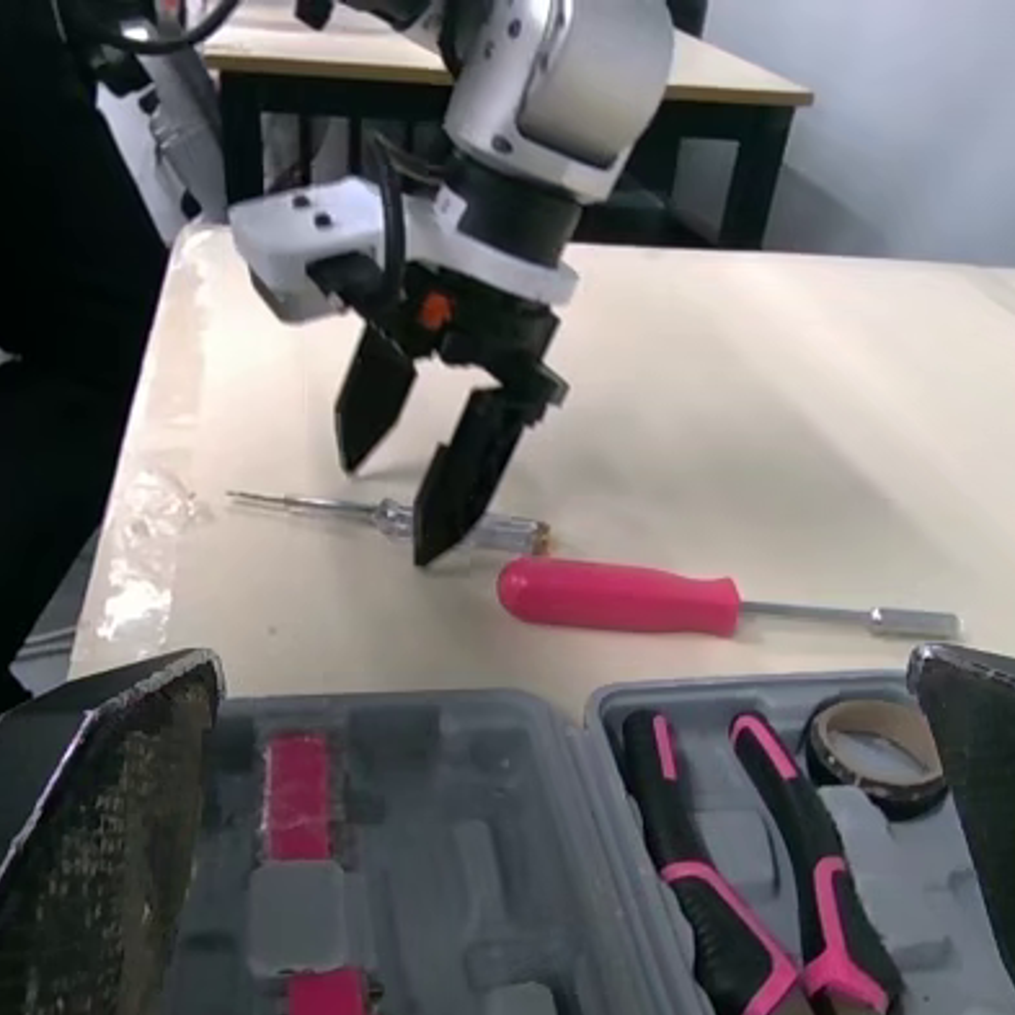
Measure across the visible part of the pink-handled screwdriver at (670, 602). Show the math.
Real size: about 17.1 cm
Edge pixels: (498, 587), (959, 628)
Size in the image = sqrt((959 - 498)^2 + (628 - 587)^2) = 463 px
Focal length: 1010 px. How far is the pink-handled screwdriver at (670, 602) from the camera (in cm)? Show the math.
Depth = focal length * real size / size in the image = 1010 * 17.1 / 463 = 37.3 cm
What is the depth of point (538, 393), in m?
0.358
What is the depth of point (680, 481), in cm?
44.5
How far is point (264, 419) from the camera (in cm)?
47.1
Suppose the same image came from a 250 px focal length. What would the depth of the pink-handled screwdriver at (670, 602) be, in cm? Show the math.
Depth = focal length * real size / size in the image = 250 * 17.1 / 463 = 9.2 cm
